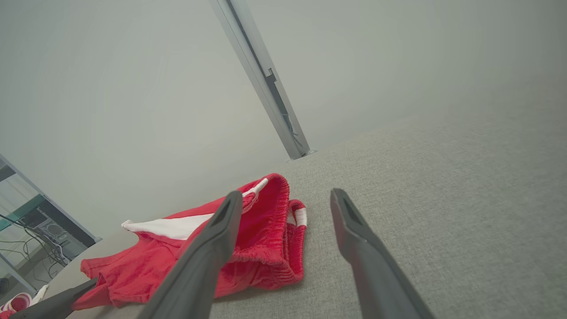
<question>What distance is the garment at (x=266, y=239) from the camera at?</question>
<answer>The camera is 18.7 centimeters from the garment at (x=266, y=239).</answer>
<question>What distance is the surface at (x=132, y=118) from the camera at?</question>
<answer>The camera is 65.1 centimeters from the surface at (x=132, y=118).</answer>
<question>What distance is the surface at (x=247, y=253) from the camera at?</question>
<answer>The camera is 16.6 centimeters from the surface at (x=247, y=253).</answer>
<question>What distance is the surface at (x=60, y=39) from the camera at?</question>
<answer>The camera is 54.4 centimeters from the surface at (x=60, y=39).</answer>
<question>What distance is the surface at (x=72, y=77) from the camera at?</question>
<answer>The camera is 59.3 centimeters from the surface at (x=72, y=77).</answer>
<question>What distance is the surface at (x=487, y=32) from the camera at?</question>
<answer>The camera is 47.7 centimeters from the surface at (x=487, y=32).</answer>
